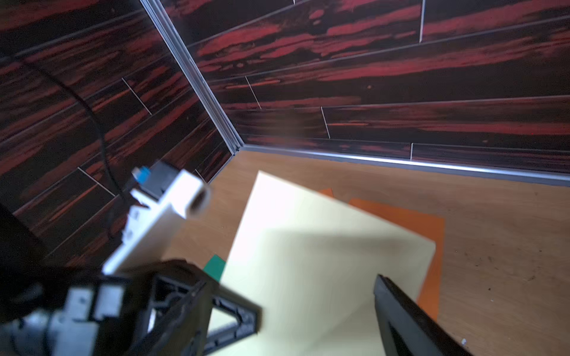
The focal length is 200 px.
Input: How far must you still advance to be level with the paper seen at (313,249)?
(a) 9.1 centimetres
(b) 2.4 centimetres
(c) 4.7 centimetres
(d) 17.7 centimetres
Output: c
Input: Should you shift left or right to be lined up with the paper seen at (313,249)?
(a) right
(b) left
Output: a
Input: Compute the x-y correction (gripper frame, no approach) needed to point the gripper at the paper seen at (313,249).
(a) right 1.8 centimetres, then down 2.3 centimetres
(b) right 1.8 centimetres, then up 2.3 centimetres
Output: a
